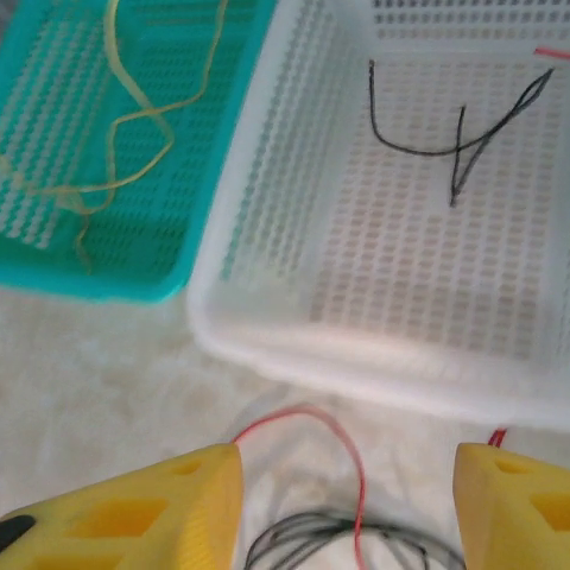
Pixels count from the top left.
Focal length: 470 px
For alignment with the white basket at <441, 398>, what lateral step should the arm take (mm)?
49 to the right
How far is the white basket at <441, 398> beyond where the jaws currently end, along the gripper axis (mm)? Number only.
124
